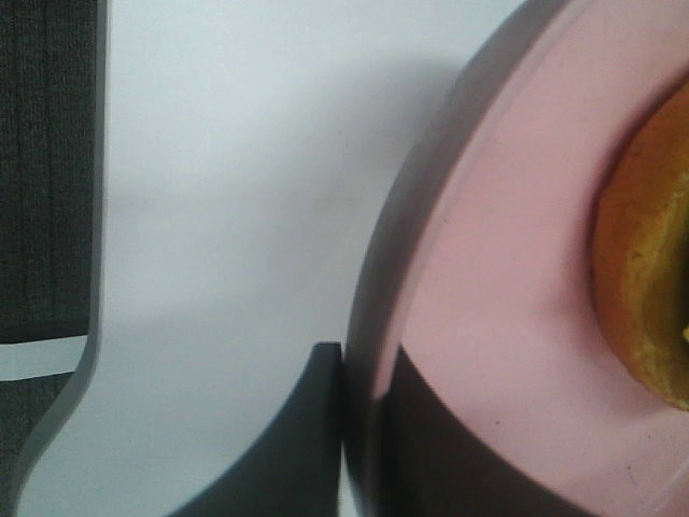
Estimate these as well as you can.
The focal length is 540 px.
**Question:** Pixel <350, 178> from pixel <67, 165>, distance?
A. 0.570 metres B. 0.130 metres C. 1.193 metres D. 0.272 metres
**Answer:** A

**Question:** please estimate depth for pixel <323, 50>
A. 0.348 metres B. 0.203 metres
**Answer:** B

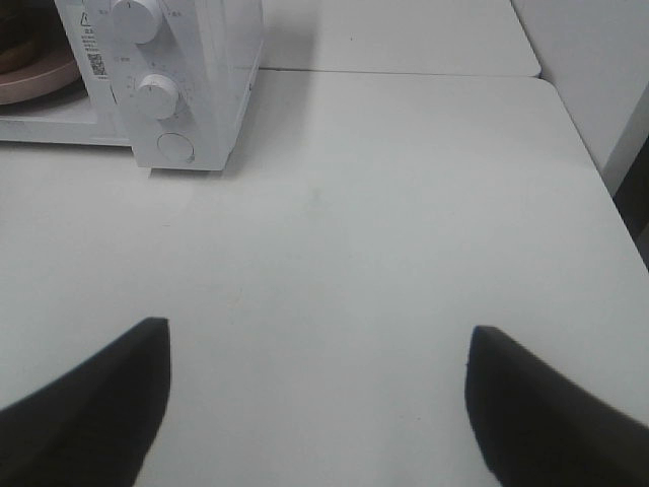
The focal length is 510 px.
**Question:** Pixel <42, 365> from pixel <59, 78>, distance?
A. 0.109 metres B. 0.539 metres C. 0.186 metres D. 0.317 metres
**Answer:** D

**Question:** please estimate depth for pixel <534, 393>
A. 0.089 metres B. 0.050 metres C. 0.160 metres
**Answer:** A

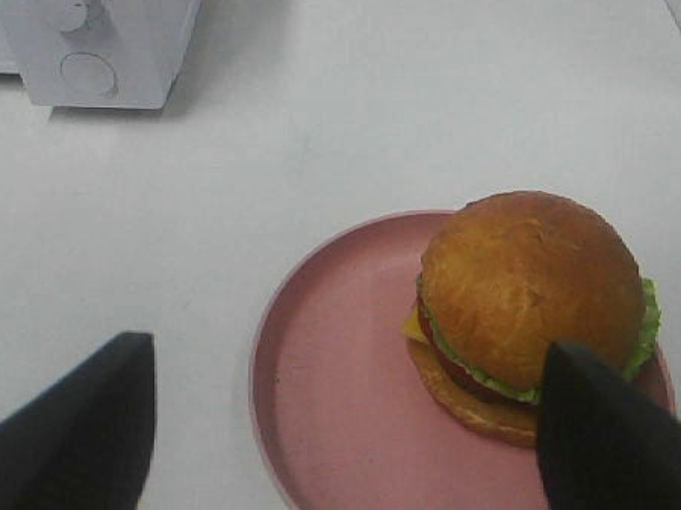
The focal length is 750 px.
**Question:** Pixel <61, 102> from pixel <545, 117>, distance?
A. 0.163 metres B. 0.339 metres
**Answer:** B

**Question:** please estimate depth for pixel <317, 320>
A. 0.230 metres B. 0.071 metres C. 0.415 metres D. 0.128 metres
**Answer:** C

